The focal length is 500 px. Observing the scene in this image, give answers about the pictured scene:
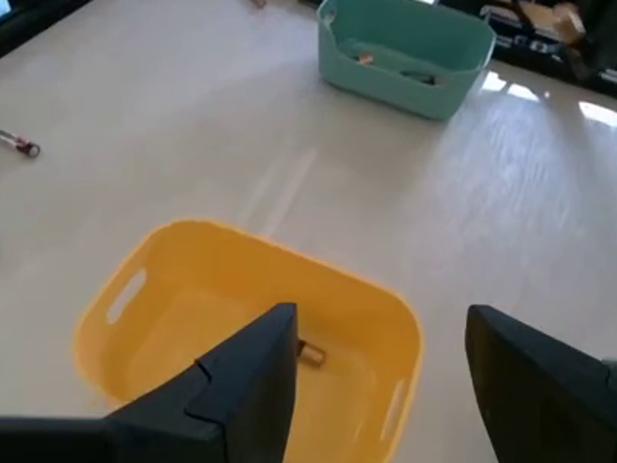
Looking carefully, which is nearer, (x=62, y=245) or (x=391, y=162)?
(x=62, y=245)

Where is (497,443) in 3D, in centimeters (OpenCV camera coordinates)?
(3.4, 3.8, 8.7)

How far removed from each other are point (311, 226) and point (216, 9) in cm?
31.2

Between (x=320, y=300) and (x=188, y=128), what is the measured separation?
0.209 m

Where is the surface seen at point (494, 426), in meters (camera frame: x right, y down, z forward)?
(0.033, 0.035, 0.087)

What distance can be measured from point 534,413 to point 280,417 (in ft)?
0.145

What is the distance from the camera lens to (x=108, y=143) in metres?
0.393

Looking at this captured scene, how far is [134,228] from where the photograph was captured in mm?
343

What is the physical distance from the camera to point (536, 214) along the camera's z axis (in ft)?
1.315

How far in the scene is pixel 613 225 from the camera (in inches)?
15.90

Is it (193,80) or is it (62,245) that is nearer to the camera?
(62,245)

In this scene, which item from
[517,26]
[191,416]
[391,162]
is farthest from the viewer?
[517,26]

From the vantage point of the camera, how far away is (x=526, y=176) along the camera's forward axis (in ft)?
1.414

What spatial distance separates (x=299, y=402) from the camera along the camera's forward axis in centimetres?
27.5

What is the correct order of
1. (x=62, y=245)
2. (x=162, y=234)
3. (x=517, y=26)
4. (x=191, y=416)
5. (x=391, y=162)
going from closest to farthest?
(x=191, y=416) < (x=162, y=234) < (x=62, y=245) < (x=391, y=162) < (x=517, y=26)

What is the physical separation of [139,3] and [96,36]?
75 millimetres

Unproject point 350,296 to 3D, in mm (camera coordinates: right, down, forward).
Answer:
(23, 35, 272)

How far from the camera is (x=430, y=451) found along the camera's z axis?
10.62 inches

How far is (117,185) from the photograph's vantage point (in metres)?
0.366

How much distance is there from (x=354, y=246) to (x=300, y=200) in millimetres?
57

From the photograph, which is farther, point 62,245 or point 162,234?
point 62,245

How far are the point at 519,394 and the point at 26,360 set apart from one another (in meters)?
0.278

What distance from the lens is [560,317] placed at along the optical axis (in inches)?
13.30
